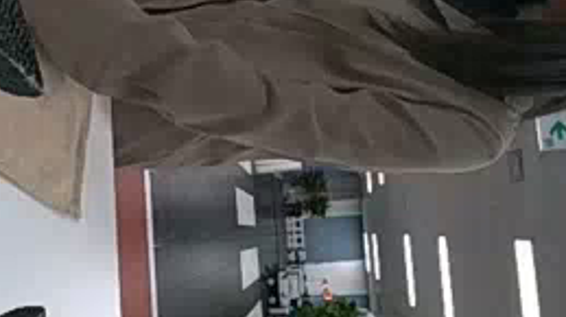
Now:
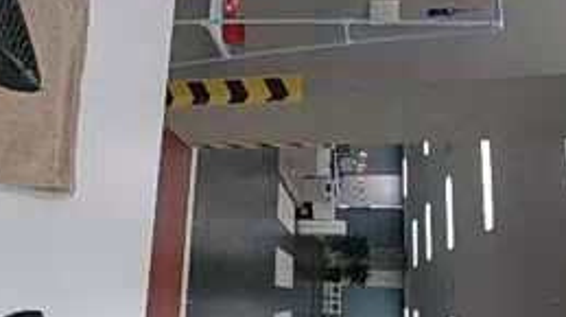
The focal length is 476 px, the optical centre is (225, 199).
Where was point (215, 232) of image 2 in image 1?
[175, 179]
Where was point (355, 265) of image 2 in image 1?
[314, 198]
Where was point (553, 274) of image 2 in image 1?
[489, 180]
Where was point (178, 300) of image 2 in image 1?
[145, 246]
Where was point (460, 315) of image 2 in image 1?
[412, 231]
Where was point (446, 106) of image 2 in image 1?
hidden
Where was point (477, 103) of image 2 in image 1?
hidden
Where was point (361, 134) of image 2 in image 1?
hidden
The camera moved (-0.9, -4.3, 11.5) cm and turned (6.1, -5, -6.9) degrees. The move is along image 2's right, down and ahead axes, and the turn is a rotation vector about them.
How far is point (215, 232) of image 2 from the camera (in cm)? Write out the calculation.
Match in image 1: (175, 179)
Lens distortion: small
Without the rotation = (175, 179) rotated by (-6.1, 5, 6.9) degrees = (216, 226)
Disparity in y = 226 - 232 = -6 px, too small to triangulate
Depth by eye ≈ 375.1 cm
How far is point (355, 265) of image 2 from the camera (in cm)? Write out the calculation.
Match in image 1: (314, 198)
Lens distortion: small
Without the rotation = (314, 198) rotated by (-6.1, 5, 6.9) degrees = (355, 263)
Disparity in y = 263 - 265 = -2 px, too small to triangulate
Depth by eye ≈ 1433.3 cm
